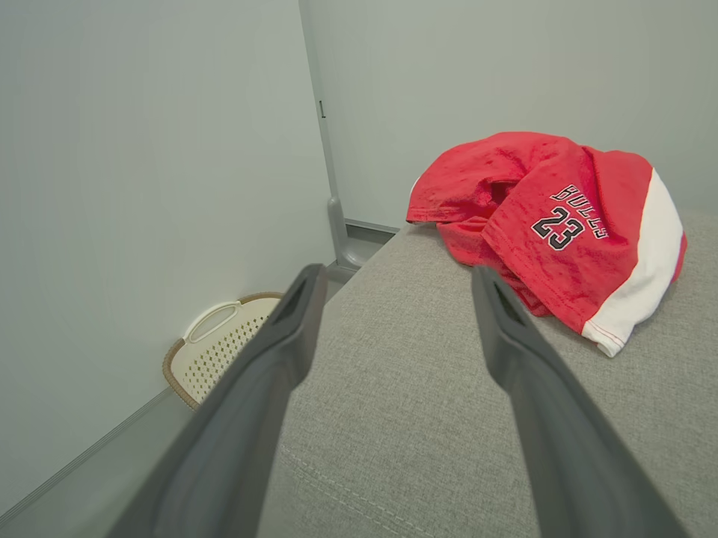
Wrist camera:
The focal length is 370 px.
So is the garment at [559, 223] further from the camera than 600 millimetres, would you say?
No.

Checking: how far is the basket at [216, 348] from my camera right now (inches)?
Maybe 27.5 inches.

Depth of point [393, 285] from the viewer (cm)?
36.9 centimetres or so.

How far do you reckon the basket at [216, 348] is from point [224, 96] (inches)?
They're about 17.4 inches apart.

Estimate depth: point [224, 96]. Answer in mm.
Roughly 587 millimetres from the viewpoint.

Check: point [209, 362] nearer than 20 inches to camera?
No.

